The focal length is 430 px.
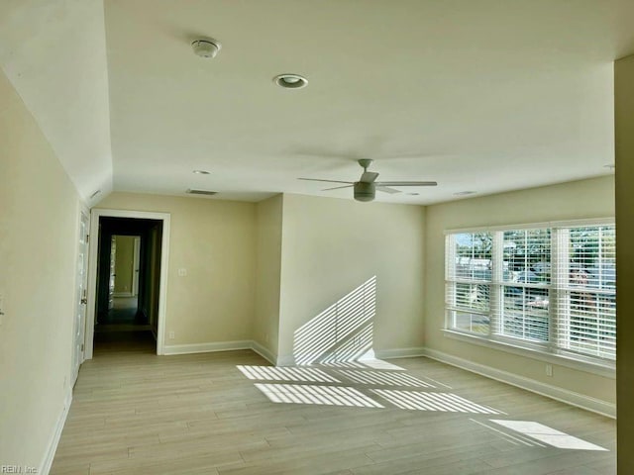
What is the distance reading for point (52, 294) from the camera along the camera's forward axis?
121 inches

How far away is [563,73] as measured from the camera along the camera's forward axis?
2180mm

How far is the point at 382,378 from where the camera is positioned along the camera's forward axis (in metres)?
5.68

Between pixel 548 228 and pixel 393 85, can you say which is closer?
pixel 393 85

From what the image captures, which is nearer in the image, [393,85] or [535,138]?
[393,85]

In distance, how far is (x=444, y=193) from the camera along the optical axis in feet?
19.5

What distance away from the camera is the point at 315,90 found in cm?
245

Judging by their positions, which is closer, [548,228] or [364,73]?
[364,73]

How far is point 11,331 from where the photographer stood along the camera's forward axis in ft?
6.19

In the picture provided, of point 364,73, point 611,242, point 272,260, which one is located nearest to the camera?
point 364,73

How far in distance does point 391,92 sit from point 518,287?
4.04 metres

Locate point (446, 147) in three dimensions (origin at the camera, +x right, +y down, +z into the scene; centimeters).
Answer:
(108, -75, 360)

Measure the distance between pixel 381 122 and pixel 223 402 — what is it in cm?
334

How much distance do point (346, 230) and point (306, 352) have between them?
193 centimetres

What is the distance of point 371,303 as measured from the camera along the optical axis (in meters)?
6.80

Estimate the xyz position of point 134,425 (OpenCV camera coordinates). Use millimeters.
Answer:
(-1664, 1709, 3922)

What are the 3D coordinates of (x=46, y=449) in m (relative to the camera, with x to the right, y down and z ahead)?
(-1.87, 1.47, 2.98)

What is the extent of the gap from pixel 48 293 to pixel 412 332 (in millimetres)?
5524

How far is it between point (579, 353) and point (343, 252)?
3.28 metres

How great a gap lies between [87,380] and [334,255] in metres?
3.62

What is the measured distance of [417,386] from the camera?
17.5ft

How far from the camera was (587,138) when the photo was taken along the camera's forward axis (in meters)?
3.25

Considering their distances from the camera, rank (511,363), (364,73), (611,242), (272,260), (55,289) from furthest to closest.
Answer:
(272,260)
(511,363)
(611,242)
(55,289)
(364,73)
